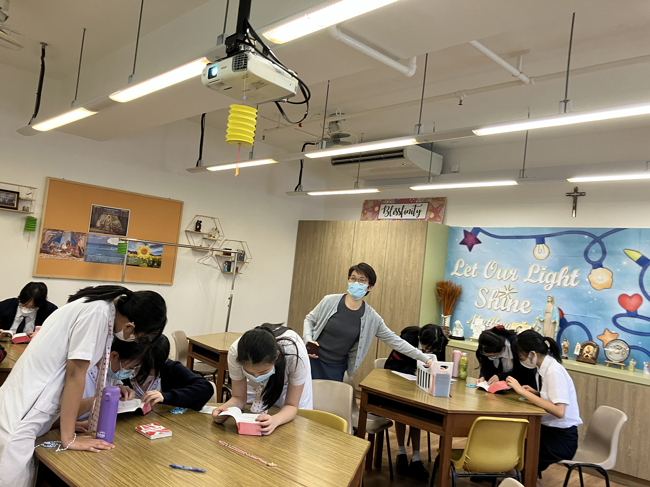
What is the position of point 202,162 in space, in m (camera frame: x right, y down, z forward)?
(-1.74, -1.15, 6.62)

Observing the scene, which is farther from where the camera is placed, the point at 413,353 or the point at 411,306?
the point at 411,306

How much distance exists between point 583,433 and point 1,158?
6.82 meters

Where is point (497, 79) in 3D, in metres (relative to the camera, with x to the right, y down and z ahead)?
(1.59, -1.51, 4.31)

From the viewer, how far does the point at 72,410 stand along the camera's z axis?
178 centimetres

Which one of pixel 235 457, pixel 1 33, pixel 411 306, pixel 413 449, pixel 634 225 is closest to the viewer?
pixel 235 457

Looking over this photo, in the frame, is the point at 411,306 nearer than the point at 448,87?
No

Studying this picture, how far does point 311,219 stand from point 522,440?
5.73 m

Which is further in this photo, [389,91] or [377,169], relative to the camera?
[377,169]

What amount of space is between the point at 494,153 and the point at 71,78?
17.1 ft

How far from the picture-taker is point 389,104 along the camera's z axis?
203 inches

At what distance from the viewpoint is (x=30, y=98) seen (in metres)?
5.37

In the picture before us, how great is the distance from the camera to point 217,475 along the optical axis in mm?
1723

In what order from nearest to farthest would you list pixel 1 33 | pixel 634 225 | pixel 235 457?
pixel 235 457
pixel 1 33
pixel 634 225

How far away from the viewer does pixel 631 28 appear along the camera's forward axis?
3268 mm

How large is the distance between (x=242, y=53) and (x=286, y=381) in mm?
1652

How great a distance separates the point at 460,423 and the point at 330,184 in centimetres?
569

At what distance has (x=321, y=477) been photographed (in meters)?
1.80

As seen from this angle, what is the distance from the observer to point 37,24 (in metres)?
4.08

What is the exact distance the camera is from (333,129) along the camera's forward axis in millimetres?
5754

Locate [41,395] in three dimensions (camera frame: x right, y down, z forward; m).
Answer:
(-1.07, 0.57, 1.76)

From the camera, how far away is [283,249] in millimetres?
7883

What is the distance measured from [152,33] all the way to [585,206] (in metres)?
4.85
